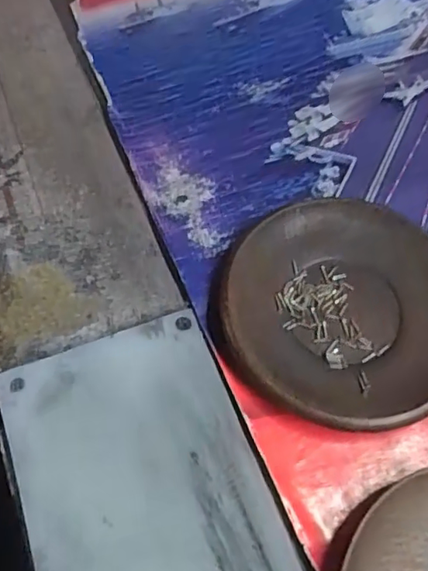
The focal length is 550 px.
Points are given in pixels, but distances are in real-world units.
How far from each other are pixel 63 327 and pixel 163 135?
0.129 meters

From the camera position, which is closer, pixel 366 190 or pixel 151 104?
pixel 366 190

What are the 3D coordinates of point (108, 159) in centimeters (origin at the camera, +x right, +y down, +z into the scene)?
(-6.1, -7.3, 31.3)

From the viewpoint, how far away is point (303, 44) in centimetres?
35.8

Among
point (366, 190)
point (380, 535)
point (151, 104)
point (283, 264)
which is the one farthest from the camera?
point (151, 104)

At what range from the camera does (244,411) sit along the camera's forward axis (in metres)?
0.244

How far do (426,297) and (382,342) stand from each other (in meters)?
0.031

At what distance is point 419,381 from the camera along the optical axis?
24.4cm

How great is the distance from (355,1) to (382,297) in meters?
0.236

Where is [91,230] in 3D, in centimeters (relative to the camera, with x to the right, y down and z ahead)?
(-6.6, -3.0, 29.4)

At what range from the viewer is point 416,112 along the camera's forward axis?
331mm

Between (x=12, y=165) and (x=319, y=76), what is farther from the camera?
(x=319, y=76)

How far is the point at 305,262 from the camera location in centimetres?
27.6

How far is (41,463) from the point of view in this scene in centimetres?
23.3

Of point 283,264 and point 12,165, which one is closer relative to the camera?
point 283,264

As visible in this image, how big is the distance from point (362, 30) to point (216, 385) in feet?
0.873

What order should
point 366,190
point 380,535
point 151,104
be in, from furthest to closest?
point 151,104, point 366,190, point 380,535

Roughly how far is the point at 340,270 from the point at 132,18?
232 mm

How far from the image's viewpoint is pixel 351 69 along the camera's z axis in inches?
13.76

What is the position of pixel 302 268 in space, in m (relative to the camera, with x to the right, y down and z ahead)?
(0.044, -0.009, 0.275)

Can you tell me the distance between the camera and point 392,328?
262 millimetres

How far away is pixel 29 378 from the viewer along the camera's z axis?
0.250m

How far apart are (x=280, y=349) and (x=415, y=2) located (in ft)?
0.931
